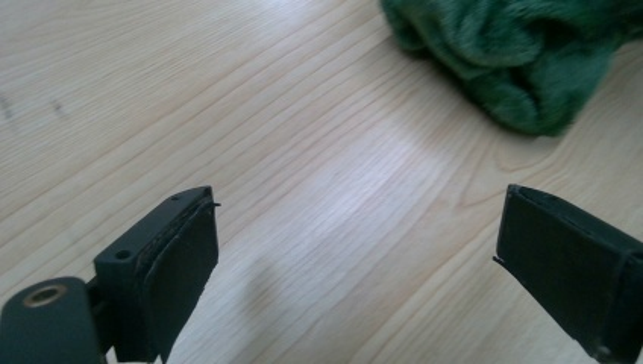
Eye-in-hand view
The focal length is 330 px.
depth of the spot at pixel column 484, row 61
About 14.1 centimetres.
What's the z-distance of the spot at pixel column 182, row 269 from the camera?
Around 7.6 centimetres.
Tell me how far into the scene the spot at pixel column 411, row 52 sits, measured from the camera.
It's about 18.3 centimetres away.
What's the z-distance of the spot at pixel column 508, row 67 from the camera?
Close to 14.5 centimetres.
So how far is the spot at pixel column 182, row 269 from the spot at pixel column 404, row 188?
Approximately 10.3 centimetres.
What distance separates the spot at pixel column 361, row 111 from the camera?
Roughly 16.6 centimetres.
I'd like the distance from the camera to the spot at pixel column 382, row 217.
I'd say 14.4 centimetres.
the depth at the spot at pixel column 404, row 188?
Maybe 14.9 centimetres.
